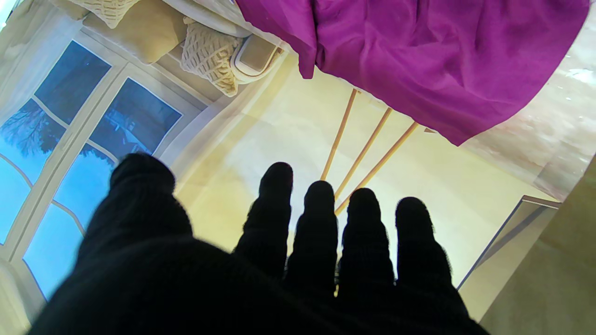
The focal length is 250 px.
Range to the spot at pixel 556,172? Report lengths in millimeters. 331 millimeters
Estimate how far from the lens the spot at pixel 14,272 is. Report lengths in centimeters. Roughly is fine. 73 centimeters
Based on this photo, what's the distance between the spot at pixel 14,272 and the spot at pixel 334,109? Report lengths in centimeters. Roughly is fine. 104 centimeters
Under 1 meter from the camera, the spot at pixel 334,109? Yep
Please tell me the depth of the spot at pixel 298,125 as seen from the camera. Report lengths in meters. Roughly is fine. 0.67 meters
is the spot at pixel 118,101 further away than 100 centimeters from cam Nope
